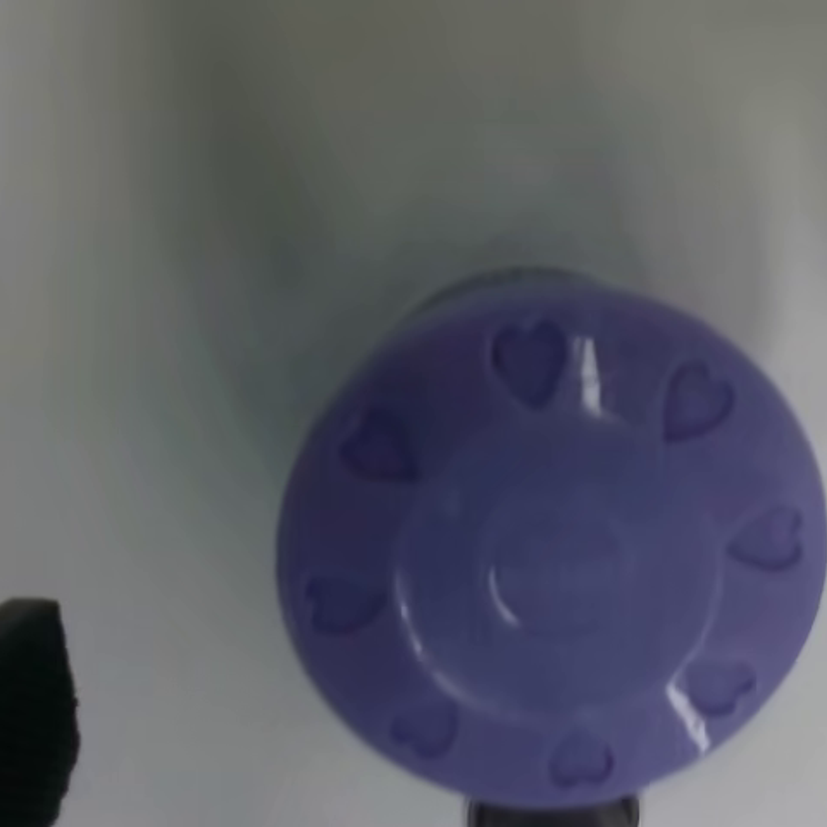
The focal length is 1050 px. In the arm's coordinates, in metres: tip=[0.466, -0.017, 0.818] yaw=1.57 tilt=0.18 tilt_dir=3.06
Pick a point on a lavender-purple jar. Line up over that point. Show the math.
Lavender-purple jar: at (552, 559)
Going straight down, the gripper lands at: (501, 623)
Gap right in the picture ≈ 0.006 m
Gap up in the picture ≈ 0.008 m
Picture right, in the arm's axes = (cos(yaw), sin(yaw)) = (cos(1.57), sin(1.57)) = (0.001, 1.000)
Picture up, in the arm's axes = (-sin(yaw), cos(yaw)) = (-1.000, 0.001)
Move = gap right × picture right + gap up × picture up = 0.006 × (0.001, 1.000) + 0.008 × (-1.000, 0.001) = (-0.008, 0.006) m
Goal = tip + move = (0.466, -0.017) + (-0.008, 0.006) = (0.458, -0.011) m
Distance to move = √((-0.008)² + 0.006²) = 0.010 m
Lined up already (within 0.02 m)? 0.010 < 0.02, so yes
